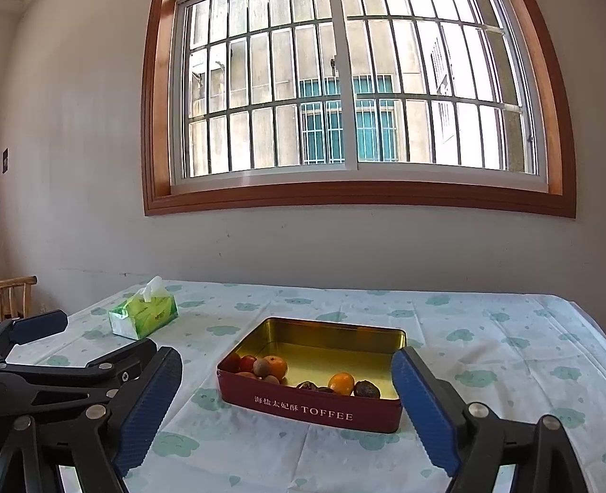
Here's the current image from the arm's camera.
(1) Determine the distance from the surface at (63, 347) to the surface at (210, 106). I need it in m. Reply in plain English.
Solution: The real-world distance between the surface at (63, 347) and the surface at (210, 106) is approximately 1.090 metres.
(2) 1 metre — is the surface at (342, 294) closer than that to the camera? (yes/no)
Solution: yes
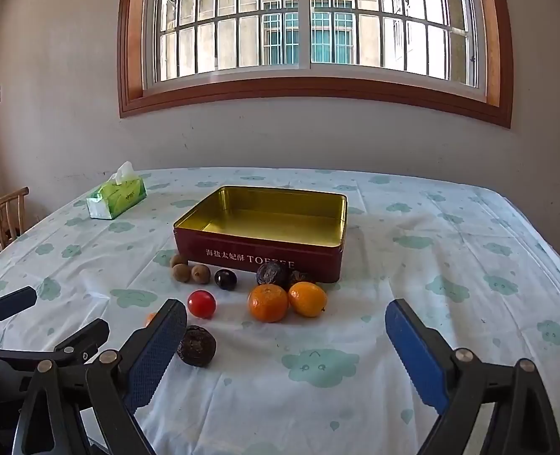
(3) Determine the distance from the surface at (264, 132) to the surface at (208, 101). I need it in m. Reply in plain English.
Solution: The real-world distance between the surface at (264, 132) and the surface at (208, 101) is approximately 0.237 metres.
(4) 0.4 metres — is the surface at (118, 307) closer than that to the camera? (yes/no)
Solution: yes
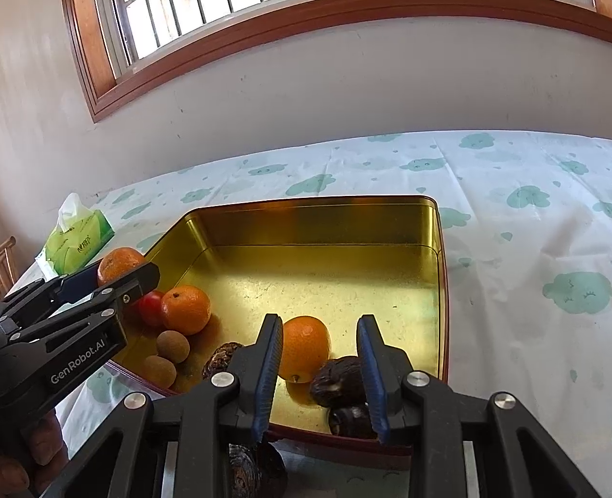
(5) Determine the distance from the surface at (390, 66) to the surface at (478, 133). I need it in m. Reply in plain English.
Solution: The real-world distance between the surface at (390, 66) and the surface at (478, 133) is approximately 0.226 metres.
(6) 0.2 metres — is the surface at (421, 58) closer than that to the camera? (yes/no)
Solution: no
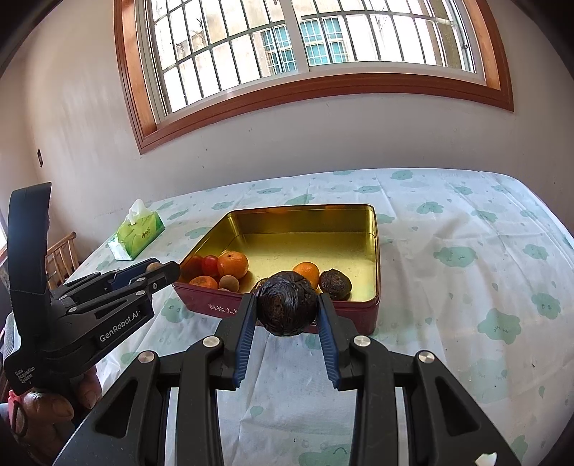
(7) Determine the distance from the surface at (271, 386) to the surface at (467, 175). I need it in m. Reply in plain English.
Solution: The real-world distance between the surface at (271, 386) and the surface at (467, 175) is approximately 0.662 metres.
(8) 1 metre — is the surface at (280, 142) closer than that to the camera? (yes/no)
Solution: yes
